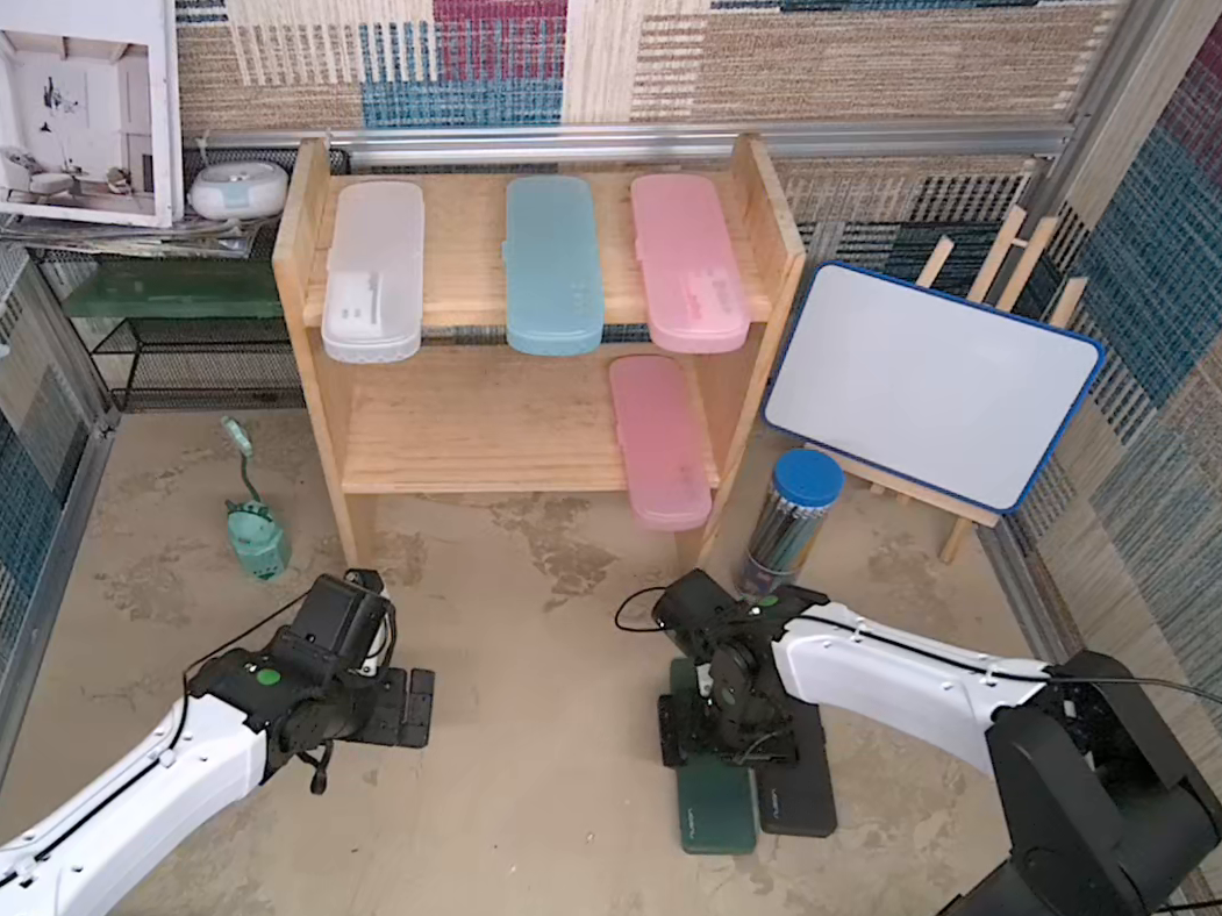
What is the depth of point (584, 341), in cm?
66.1
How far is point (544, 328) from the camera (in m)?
0.657
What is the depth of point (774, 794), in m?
0.857
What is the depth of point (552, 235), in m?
0.736
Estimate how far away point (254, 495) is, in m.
1.011
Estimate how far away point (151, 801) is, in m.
0.499
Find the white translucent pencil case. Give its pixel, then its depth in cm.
(376, 270), 70.2 cm
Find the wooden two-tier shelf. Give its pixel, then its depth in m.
(506, 335), 0.665 m
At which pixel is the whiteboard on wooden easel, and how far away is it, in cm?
(856, 357), 95.2 cm
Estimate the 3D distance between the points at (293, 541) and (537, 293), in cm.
53.4
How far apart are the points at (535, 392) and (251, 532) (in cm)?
35.5
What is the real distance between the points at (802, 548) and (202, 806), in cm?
65.6
